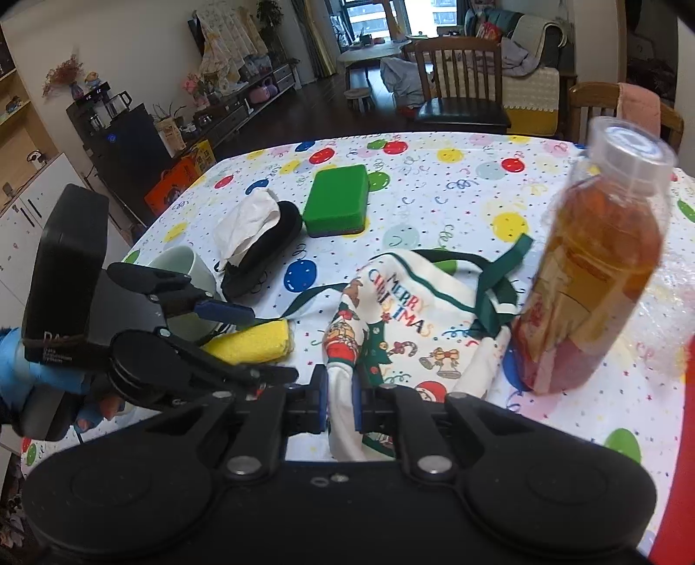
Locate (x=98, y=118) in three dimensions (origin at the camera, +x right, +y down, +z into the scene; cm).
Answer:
(-173.0, -125.7, 154.8)

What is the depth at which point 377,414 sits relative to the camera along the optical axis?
99 millimetres

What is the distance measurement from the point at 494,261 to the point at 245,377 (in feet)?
0.72

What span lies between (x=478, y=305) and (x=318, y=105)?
3397 mm

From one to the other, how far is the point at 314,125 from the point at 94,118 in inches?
73.07

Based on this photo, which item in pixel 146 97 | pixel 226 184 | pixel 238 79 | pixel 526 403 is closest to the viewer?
pixel 526 403

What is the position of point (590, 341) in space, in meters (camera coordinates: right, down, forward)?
(0.135, 0.025, 0.136)

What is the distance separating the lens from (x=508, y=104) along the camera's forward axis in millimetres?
1304

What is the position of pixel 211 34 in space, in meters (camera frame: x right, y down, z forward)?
(-1.336, -2.675, 2.292)

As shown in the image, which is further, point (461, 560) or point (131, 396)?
point (131, 396)

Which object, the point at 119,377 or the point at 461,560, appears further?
the point at 119,377

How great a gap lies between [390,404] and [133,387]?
0.12 m

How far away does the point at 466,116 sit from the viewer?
1193 mm

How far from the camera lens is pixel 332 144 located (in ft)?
1.73

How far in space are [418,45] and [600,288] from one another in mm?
1661

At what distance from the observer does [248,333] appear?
0.908 ft

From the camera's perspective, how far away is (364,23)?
3299mm

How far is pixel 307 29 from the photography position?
3.30 meters

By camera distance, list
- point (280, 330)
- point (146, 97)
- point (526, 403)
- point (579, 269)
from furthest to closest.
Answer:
point (146, 97)
point (280, 330)
point (526, 403)
point (579, 269)

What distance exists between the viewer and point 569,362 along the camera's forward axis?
6.16 inches

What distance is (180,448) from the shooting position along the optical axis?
61mm

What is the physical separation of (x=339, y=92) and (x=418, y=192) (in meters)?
3.53

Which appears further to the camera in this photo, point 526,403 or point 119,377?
point 526,403
